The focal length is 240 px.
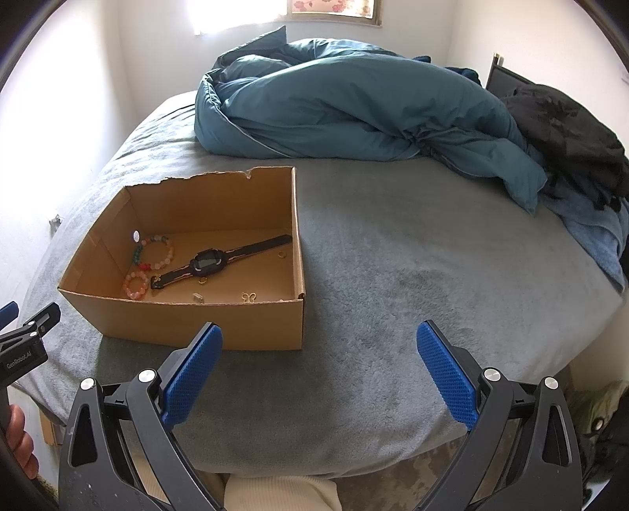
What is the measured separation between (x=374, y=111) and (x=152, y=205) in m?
0.521

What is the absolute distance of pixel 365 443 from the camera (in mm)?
198

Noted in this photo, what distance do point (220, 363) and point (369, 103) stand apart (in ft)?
1.922

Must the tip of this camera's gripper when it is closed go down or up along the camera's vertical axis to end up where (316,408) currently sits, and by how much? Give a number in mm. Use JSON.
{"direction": "down", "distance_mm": 119}

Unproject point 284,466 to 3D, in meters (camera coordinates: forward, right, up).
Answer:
(0.177, -0.036, -0.205)

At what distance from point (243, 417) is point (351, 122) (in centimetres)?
61.9

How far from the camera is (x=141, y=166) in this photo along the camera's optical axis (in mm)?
537

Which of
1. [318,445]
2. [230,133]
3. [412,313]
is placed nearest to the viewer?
[318,445]

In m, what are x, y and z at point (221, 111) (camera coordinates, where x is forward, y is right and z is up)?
(0.507, -0.258, 0.386)

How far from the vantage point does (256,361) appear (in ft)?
0.824

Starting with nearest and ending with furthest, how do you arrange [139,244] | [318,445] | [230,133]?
[318,445]
[139,244]
[230,133]

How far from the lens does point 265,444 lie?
7.50 inches

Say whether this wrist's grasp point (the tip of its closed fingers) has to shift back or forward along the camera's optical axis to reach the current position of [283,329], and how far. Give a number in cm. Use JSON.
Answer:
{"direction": "forward", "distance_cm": 9.4}

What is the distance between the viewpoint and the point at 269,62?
56.2 cm

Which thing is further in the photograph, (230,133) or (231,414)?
(230,133)

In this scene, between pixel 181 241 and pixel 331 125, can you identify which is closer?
pixel 181 241

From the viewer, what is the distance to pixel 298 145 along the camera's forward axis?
548 mm

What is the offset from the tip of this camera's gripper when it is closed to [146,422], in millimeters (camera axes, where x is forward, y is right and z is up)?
(-85, -51, -10)

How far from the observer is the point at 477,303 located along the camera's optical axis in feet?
1.049

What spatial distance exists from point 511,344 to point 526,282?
0.520 feet

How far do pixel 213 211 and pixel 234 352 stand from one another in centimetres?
22.7

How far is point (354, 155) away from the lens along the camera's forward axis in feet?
1.883

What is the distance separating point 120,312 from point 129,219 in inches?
8.47

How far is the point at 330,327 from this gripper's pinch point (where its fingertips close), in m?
0.165

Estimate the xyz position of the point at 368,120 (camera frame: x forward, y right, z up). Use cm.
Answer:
(52.5, 11.7, 34.7)

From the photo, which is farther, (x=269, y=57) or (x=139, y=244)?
(x=269, y=57)

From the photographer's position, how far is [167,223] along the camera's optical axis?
363mm
